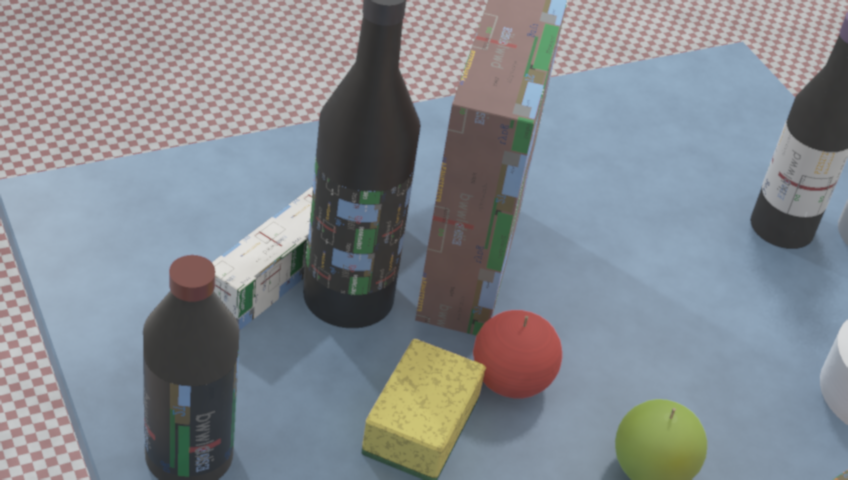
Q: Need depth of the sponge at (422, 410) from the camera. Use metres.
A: 1.088m.
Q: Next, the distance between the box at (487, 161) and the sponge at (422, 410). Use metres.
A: 0.190m.
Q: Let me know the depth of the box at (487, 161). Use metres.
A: 1.080m.
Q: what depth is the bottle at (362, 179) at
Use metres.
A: 1.083m.
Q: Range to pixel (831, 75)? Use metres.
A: 1.220m.
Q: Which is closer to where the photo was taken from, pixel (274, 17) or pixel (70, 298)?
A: Pixel (70, 298).
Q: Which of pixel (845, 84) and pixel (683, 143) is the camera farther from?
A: Pixel (683, 143).
